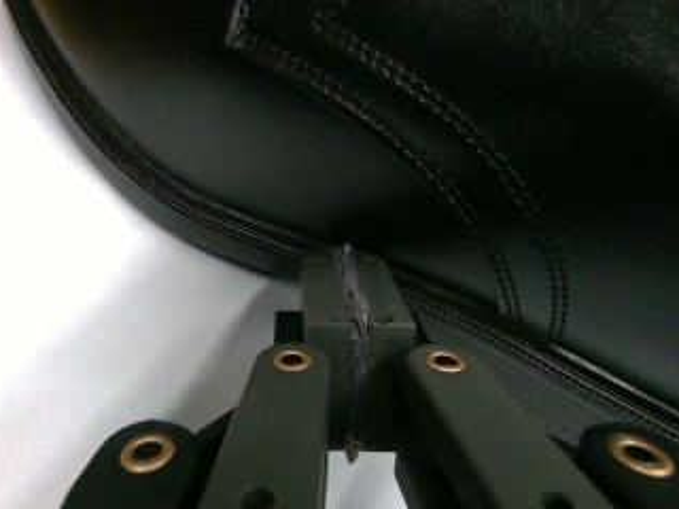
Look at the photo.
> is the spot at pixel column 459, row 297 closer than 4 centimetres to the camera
No
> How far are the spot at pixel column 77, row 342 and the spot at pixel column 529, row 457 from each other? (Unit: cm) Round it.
11 centimetres
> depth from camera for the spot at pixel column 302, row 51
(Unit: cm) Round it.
8 centimetres
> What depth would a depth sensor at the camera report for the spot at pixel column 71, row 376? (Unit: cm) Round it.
11 centimetres
